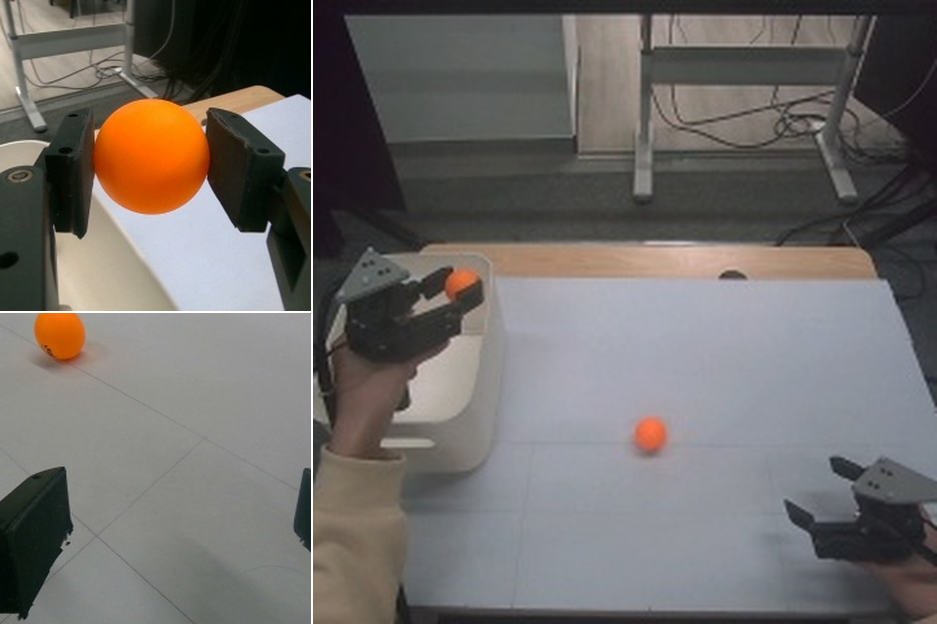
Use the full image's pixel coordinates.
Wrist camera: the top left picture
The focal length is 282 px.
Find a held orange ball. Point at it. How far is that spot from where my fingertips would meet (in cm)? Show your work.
Where the fingertips would meet: pixel (144, 143), depth ≈ 10.8 cm
Held orange ball: pixel (150, 156), depth ≈ 10.1 cm
Forward = object depth - fingertip depth = 10.1 - 10.8 = -0.7 cm
Right of the fingertips ≈ 0.2 cm
Down from the fingertips ≈ 0.5 cm
Straight-line distance = √(forward² + right² + down²) = √((-0.7)² + 0.2² + 0.5²) = 0.9 cm
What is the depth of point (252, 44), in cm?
151.1
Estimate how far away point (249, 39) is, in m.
1.512
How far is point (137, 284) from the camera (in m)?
0.173
